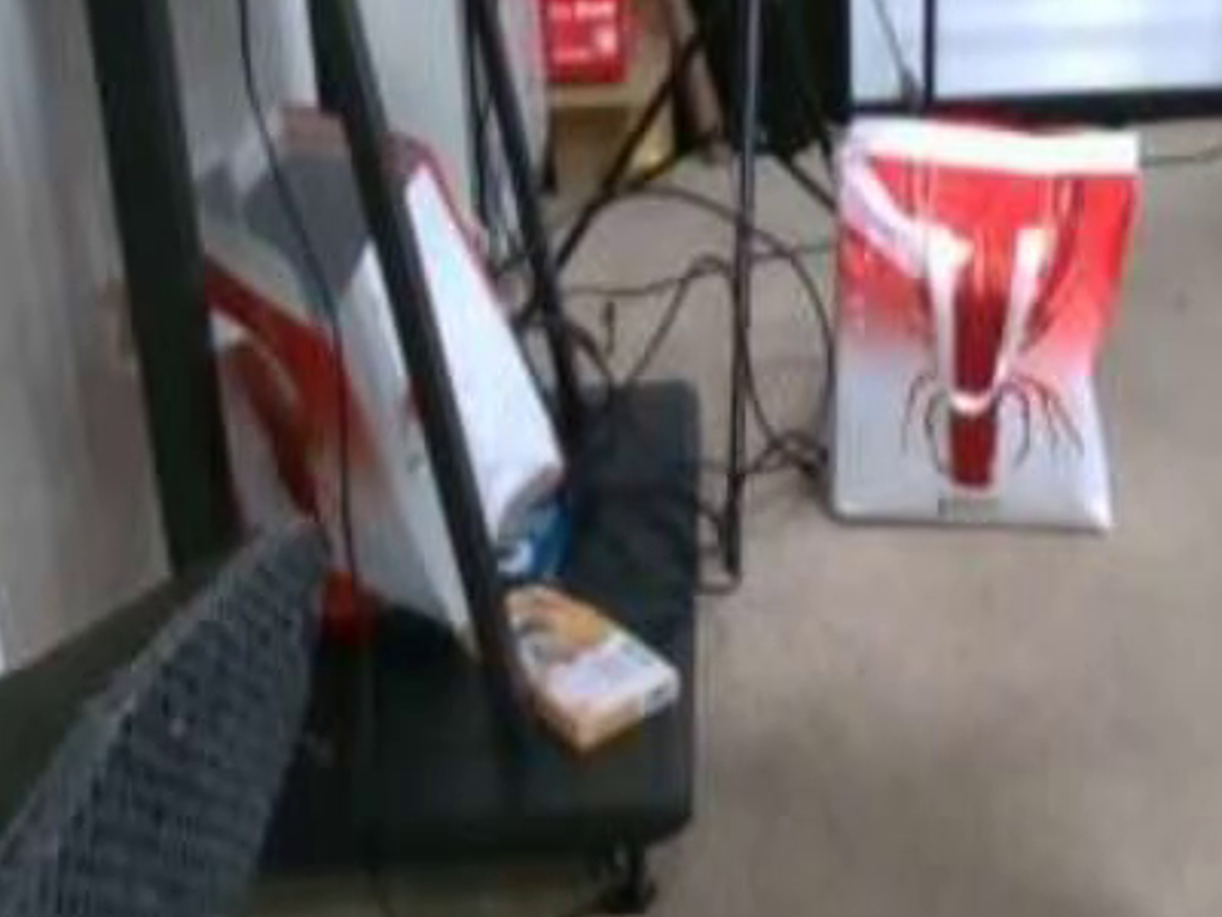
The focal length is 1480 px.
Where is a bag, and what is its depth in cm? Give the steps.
Pixel: (979, 233)
Edge pixels: (839, 317), (1105, 330)
Span in pixels = √((1105 - 839)² + (330 - 317)²) = 266 px
Actual span ≈ 27.5 cm
Distance from the camera = focal length × actual span / span in pixels = 1480 × 27.5 / 266 = 153.0 cm
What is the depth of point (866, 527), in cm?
160.6
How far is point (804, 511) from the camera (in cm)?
162.8
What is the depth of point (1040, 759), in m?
1.26
